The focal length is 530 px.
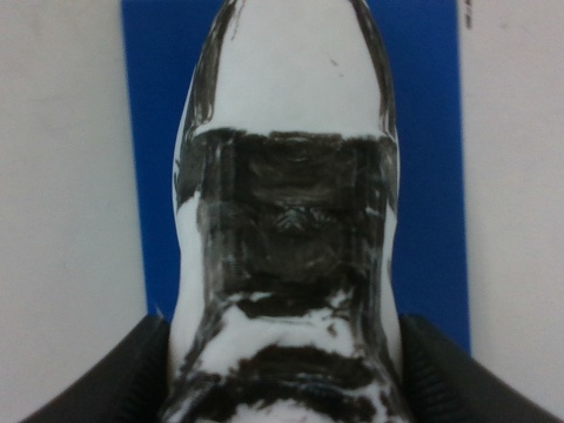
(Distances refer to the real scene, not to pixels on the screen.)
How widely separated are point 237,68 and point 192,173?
2.0 cm

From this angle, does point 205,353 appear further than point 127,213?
No

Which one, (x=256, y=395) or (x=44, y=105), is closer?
(x=256, y=395)

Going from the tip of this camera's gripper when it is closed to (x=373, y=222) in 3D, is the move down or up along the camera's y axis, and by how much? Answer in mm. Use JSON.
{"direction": "up", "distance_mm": 29}

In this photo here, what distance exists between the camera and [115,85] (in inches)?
5.58

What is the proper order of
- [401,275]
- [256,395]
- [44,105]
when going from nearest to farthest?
[256,395] < [44,105] < [401,275]

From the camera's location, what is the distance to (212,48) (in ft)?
0.33

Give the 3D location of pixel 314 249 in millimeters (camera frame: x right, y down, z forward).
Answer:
(5, 6, 86)

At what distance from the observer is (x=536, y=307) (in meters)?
0.17

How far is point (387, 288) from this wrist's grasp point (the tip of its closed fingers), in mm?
49

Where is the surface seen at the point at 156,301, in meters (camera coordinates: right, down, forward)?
(-0.035, 0.025, 0.148)

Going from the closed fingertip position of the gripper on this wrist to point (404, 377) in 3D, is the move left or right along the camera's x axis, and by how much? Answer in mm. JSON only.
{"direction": "right", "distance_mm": 25}

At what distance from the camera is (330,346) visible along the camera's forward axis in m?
0.08

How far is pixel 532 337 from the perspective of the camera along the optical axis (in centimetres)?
17.3

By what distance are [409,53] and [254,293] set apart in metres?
0.10

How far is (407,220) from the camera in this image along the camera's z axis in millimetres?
163

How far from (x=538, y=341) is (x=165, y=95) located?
0.14 m

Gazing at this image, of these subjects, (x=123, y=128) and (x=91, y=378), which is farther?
(x=123, y=128)

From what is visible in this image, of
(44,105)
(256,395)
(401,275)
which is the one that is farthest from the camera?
(401,275)

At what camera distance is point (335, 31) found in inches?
3.85

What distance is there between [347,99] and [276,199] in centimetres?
2.3

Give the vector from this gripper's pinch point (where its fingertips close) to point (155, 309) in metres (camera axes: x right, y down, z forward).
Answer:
(-0.036, -0.004, 0.029)

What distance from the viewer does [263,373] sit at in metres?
0.08

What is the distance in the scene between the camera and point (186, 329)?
3.59 inches

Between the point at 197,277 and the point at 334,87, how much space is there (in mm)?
41

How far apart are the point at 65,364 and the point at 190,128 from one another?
8.3cm

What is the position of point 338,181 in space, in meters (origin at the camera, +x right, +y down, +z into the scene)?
(0.010, -0.005, 0.090)
